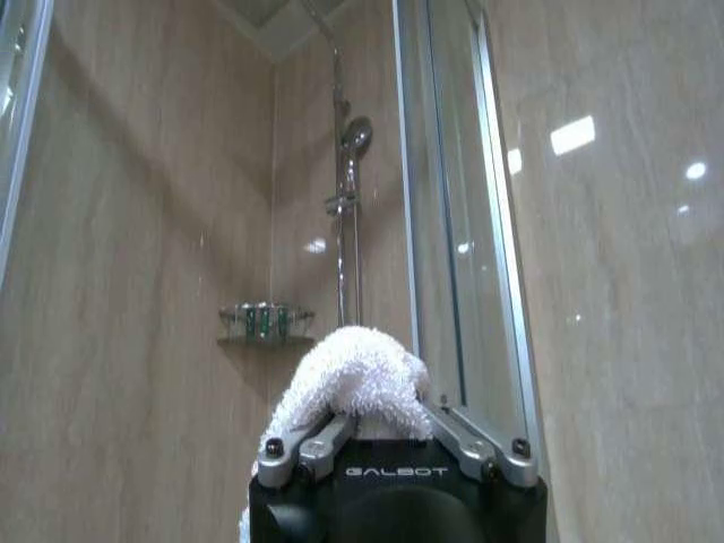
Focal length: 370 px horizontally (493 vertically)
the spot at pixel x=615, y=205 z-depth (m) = 0.79
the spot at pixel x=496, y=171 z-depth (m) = 0.92
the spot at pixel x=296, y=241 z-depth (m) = 1.33
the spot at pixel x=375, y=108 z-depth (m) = 1.23
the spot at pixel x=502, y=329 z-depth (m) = 0.81
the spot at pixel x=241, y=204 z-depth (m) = 1.33
